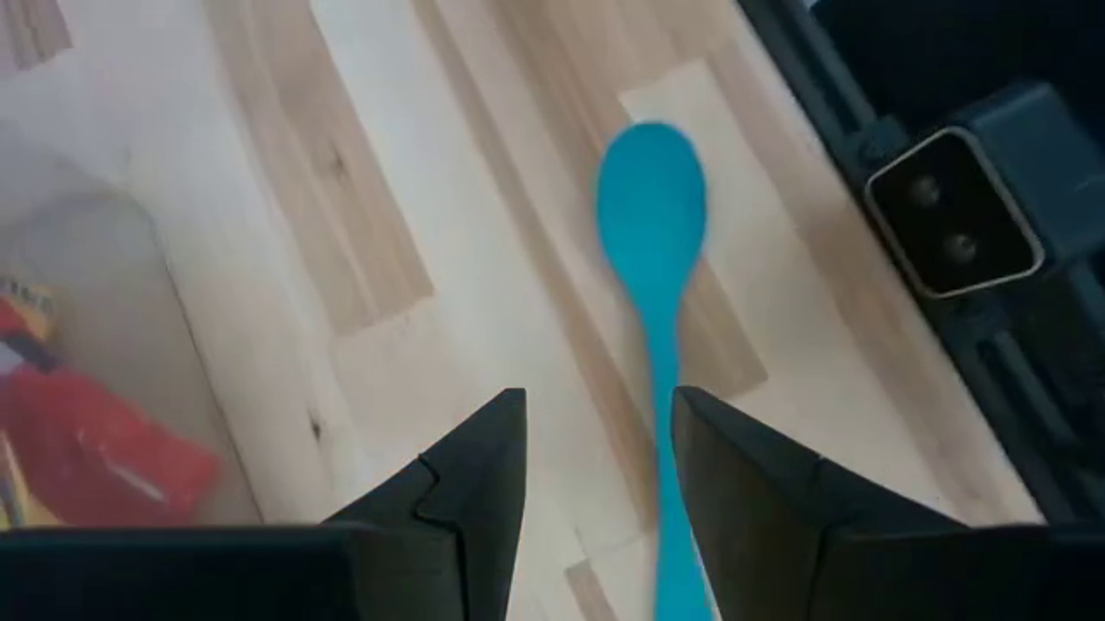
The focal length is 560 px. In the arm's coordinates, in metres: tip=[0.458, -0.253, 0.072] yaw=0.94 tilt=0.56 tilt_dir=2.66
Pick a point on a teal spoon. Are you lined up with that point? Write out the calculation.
Teal spoon: pixel (650, 175)
Going straight down, the gripper lands at: (610, 422)
Error right in the picture ≈ 0.015 m
Error up in the picture ≈ 0.084 m
Picture right, in the arm's axes = (cos(yaw), sin(yaw)) = (cos(0.94), sin(0.94)) = (0.590, 0.808)
Picture up, in the arm's axes = (-sin(yaw), cos(yaw)) = (-0.808, 0.590)
Move = error right × picture right + error up × picture up = 0.015 × (0.590, 0.808) + 0.084 × (-0.808, 0.590) = (-0.059, 0.062) m
Goal = tip + move = (0.458, -0.253) + (-0.059, 0.062) = (0.399, -0.191) m
Distance to move = √((-0.059)² + 0.062²) = 0.086 m
Lined up (within 0.02 m)? 0.086 ≥ 0.02, so no
